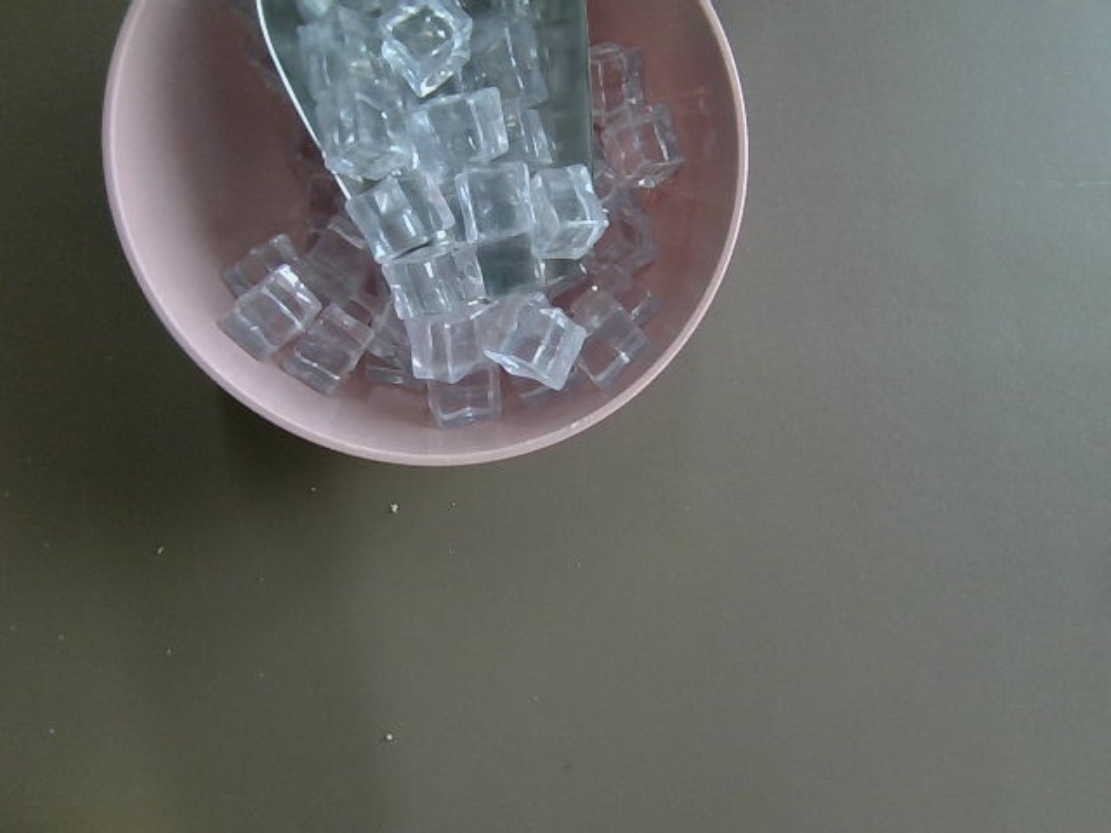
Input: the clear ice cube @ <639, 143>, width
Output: 2.6 centimeters
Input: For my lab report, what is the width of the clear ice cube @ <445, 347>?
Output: 2.5 centimeters
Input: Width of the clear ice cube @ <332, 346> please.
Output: 2.0 centimeters
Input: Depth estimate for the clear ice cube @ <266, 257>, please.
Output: 28.9 centimeters
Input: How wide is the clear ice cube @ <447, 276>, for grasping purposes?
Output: 2.1 centimeters
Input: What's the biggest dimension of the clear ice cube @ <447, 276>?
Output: 2.9 centimeters
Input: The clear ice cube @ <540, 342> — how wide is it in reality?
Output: 2.5 centimeters
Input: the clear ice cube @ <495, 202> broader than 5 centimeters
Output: No
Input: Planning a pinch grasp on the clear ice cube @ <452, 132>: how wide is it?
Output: 2.9 centimeters
